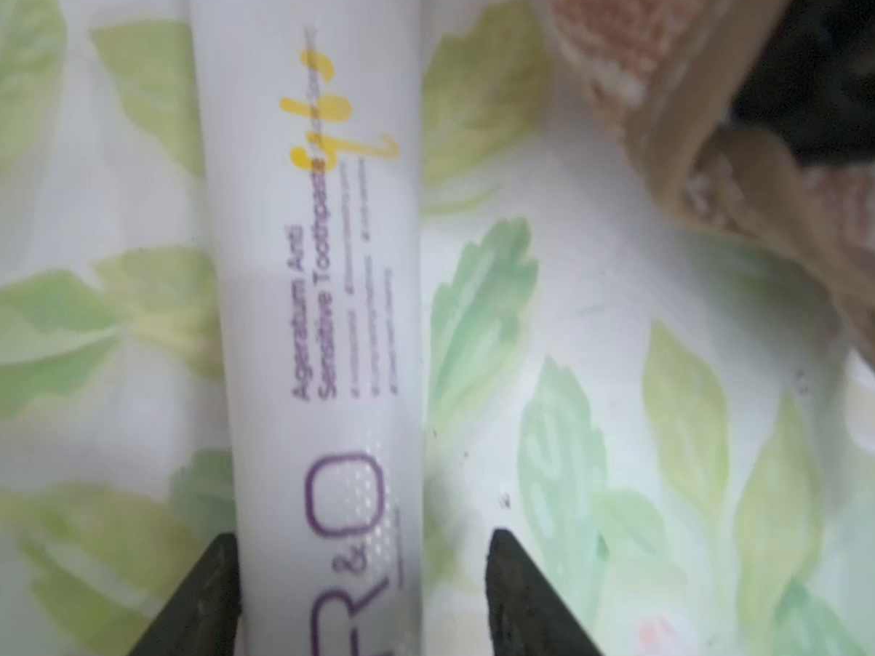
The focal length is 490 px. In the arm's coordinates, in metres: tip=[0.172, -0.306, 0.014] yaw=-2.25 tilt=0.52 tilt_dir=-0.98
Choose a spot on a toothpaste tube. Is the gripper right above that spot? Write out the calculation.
Toothpaste tube: pixel (313, 241)
Going straight down, the gripper lands at: (375, 566)
Offset right in the image ≈ -0.012 m
Offset up in the image ≈ 0.057 m
Image right, in the arm's axes = (cos(yaw), sin(yaw)) = (cos(-2.25), sin(-2.25)) = (-0.628, -0.778)
Image up, in the arm's axes = (-sin(yaw), cos(yaw)) = (0.778, -0.628)
Move = offset right × image right + offset up × image up = -0.012 × (-0.628, -0.778) + 0.057 × (0.778, -0.628) = (0.052, -0.026) m
New position = tip + move = (0.172, -0.306) + (0.052, -0.026) = (0.224, -0.332) m
Distance to move = √(0.052² + (-0.026)²) = 0.058 m
Lined up (within 0.02 m)? 0.058 ≥ 0.02, so no
